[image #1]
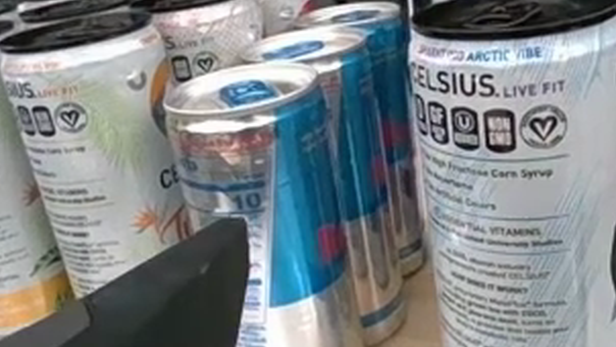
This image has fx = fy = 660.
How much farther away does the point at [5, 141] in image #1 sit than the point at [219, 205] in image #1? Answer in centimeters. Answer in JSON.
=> {"estimate_cm": 5.9}
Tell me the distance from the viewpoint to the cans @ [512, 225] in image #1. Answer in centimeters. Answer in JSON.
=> {"estimate_cm": 16.5}
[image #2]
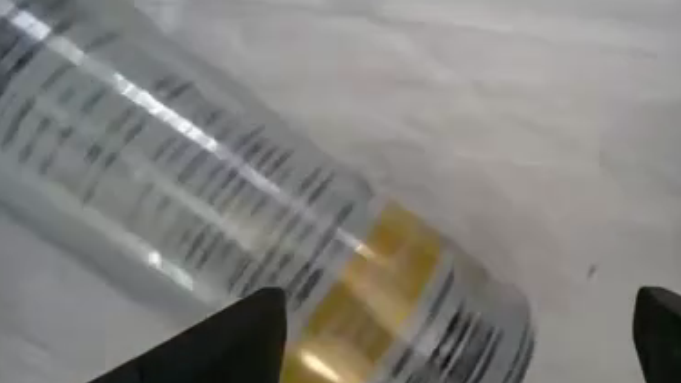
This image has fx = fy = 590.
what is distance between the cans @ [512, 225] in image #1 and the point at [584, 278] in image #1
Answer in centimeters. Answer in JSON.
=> {"estimate_cm": 2.6}
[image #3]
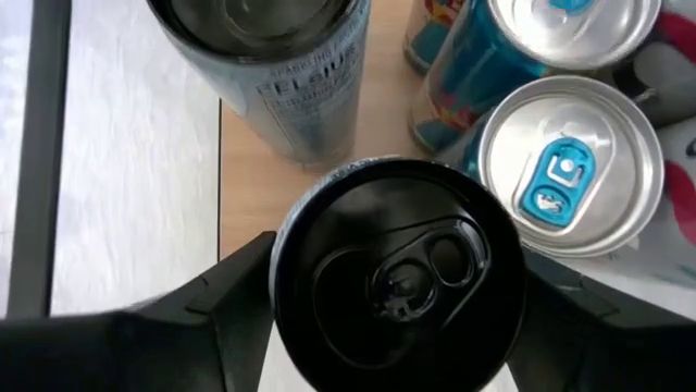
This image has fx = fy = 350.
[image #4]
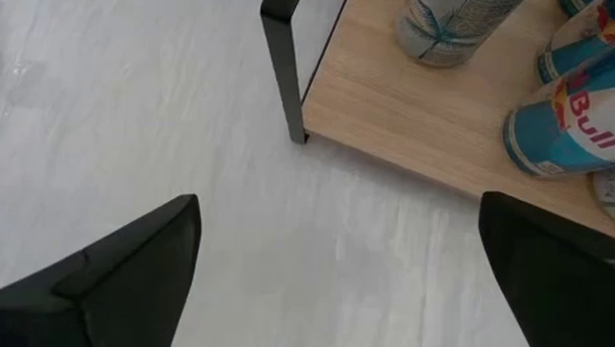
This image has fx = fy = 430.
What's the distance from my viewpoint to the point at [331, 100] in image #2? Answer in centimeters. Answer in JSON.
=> {"estimate_cm": 18.2}
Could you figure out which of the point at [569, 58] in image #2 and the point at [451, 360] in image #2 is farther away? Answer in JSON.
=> {"estimate": "point at [569, 58] in image #2"}
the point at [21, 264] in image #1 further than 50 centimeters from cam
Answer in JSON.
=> {"estimate": false}
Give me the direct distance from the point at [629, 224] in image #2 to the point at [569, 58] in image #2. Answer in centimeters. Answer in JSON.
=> {"estimate_cm": 5.5}
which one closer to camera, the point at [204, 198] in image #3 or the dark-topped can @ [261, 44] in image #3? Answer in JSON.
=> {"estimate": "dark-topped can @ [261, 44] in image #3"}
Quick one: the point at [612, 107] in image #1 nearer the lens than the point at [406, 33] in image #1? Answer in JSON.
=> {"estimate": true}
